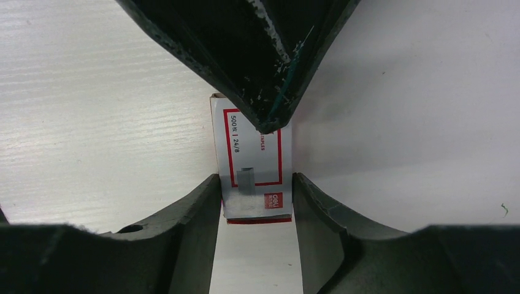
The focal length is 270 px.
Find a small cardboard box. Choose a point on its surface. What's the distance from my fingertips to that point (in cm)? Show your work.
Where the fingertips would meet: at (255, 177), depth ≈ 15.0 cm
Small cardboard box: at (253, 153), depth ≈ 13.4 cm
Forward = object depth - fingertip depth = 13.4 - 15.0 = -1.6 cm
Right of the fingertips ≈ -0.1 cm
Down from the fingertips ≈ -1.4 cm
Distance = √(forward² + right² + down²) = √((-1.6)² + (-0.1)² + (-1.4)²) = 2.1 cm
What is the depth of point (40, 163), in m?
0.149
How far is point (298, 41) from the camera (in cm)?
7.8
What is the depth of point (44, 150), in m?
0.146
